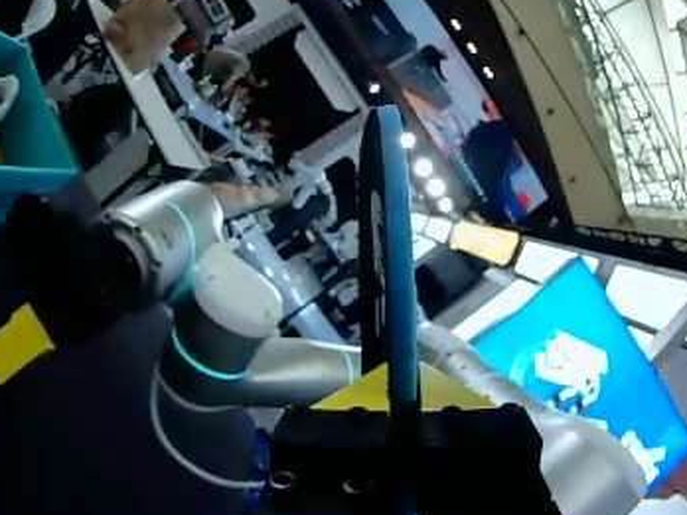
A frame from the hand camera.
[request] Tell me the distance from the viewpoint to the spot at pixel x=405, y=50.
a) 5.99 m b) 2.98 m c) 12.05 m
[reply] a
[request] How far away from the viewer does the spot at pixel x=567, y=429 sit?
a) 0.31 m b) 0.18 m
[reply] a
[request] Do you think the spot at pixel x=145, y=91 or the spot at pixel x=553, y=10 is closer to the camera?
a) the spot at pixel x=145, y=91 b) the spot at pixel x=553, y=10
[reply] a
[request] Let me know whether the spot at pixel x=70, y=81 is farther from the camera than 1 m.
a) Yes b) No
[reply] a
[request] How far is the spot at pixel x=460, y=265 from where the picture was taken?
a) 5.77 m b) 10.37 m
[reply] a
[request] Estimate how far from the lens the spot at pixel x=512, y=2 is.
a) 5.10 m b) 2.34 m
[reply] a
